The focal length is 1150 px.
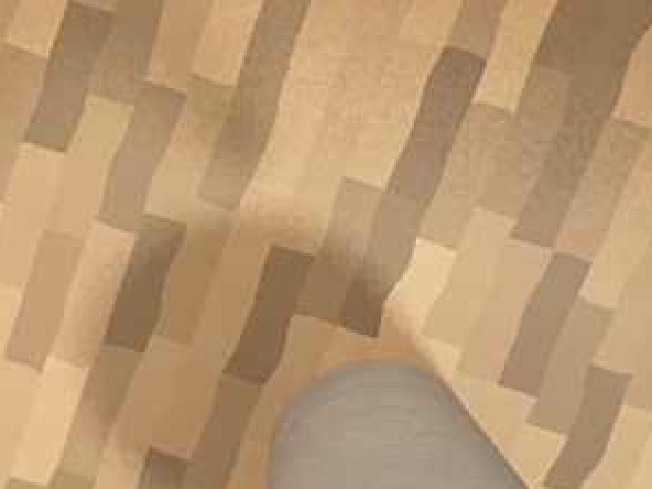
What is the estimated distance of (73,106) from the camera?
0.267m

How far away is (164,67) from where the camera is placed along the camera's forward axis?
267 mm

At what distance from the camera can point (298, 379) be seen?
29.5cm

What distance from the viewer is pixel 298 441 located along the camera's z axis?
26.5 centimetres
